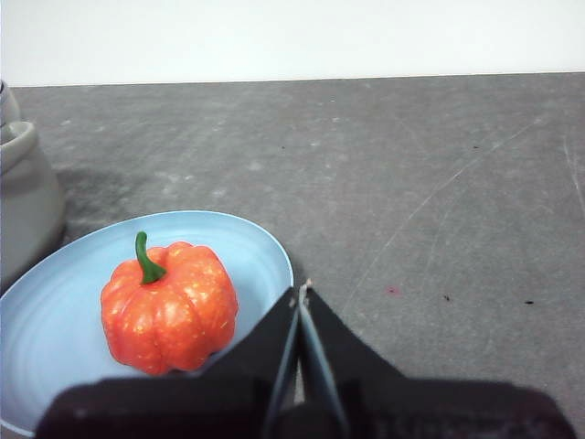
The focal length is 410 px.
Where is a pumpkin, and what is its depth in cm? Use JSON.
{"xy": [169, 306], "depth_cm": 22.2}
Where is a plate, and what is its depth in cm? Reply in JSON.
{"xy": [55, 303], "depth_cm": 30.1}
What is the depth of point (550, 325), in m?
0.260
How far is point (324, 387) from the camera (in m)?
0.083
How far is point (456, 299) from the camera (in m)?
0.283
